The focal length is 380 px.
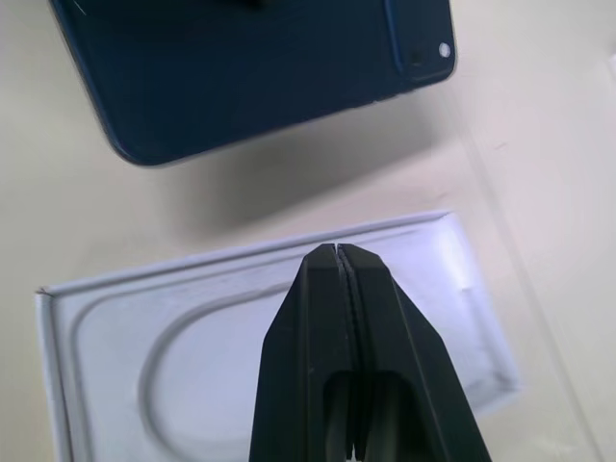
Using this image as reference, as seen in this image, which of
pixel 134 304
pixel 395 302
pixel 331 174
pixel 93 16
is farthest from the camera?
pixel 331 174

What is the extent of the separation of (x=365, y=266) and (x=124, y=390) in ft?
0.35

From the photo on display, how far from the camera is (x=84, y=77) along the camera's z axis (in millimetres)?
105

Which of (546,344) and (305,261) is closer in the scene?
(305,261)

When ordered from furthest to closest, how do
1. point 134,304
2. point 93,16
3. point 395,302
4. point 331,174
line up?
1. point 331,174
2. point 134,304
3. point 93,16
4. point 395,302

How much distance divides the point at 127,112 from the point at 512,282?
21.9 centimetres

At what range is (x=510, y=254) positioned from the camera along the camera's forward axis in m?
0.23

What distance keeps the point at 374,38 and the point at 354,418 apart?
147 millimetres

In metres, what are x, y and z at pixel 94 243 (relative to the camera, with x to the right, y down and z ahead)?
(-0.081, 0.005, 0.147)

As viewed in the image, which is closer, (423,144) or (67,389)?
(67,389)

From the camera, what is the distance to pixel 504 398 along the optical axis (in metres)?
0.19

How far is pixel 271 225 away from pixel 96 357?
8.7cm

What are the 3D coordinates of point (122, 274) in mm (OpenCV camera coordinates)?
(-69, 17, 144)

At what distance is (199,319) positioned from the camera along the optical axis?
0.494 feet

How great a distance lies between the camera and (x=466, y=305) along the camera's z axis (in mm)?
202

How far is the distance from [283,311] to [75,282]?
10.4cm

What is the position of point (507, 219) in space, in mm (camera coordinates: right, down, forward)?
(132, -7, 243)

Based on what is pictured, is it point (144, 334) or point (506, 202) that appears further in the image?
point (506, 202)

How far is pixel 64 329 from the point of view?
13.4 cm

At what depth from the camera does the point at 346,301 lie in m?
0.07

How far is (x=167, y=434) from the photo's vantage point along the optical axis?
5.26 inches

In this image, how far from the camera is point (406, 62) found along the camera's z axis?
0.17 meters
